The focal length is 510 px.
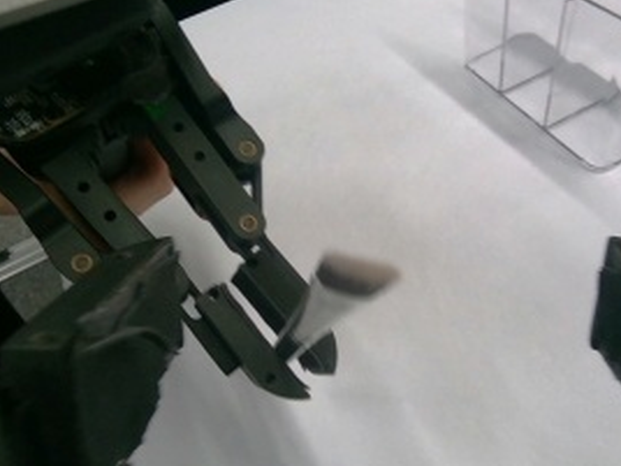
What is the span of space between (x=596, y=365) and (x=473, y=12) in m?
0.213

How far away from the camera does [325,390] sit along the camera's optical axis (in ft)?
0.740

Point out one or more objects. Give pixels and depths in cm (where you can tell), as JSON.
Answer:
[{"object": "holder", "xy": [601, 68], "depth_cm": 22.2}, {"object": "pen", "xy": [318, 311]}]

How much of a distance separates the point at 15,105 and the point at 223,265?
161 mm

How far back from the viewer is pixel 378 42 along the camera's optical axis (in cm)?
37.7

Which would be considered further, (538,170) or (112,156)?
(538,170)

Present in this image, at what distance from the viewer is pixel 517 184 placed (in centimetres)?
27.0

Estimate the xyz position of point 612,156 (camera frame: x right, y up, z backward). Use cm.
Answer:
(16.0, 4.1, -25.7)

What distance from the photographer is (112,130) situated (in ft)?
0.489

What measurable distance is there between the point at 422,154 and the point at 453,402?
5.88 inches

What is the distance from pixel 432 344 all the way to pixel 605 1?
0.618 feet

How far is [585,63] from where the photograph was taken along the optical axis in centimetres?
23.1

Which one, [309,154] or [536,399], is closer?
[536,399]

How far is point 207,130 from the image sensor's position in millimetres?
152

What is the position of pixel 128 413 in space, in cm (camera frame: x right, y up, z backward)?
(-2.5, -2.5, -7.2)

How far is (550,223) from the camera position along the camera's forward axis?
25.1 cm

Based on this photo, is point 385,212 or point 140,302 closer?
point 140,302

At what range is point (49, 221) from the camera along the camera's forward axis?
5.27 inches
